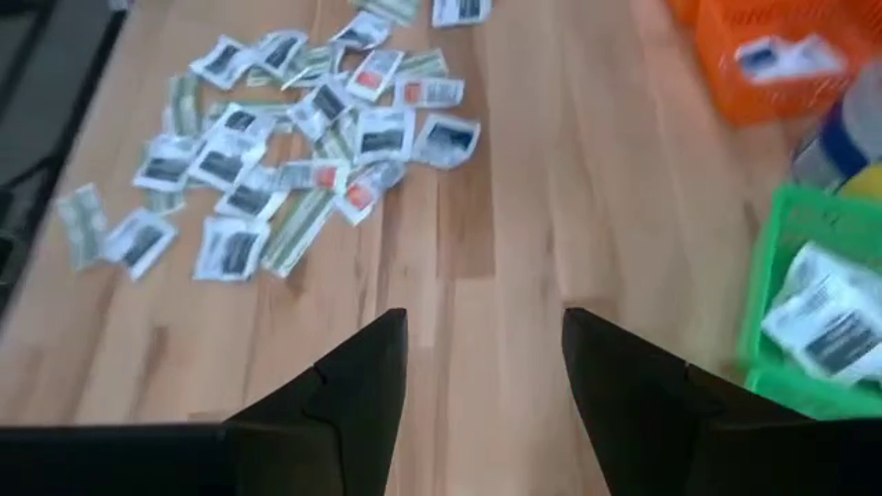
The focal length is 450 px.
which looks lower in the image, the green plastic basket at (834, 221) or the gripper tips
the gripper tips
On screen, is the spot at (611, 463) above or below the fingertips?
below
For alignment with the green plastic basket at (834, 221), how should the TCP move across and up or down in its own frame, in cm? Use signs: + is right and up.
22.2, -2.3
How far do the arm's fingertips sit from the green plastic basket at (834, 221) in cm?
27.3
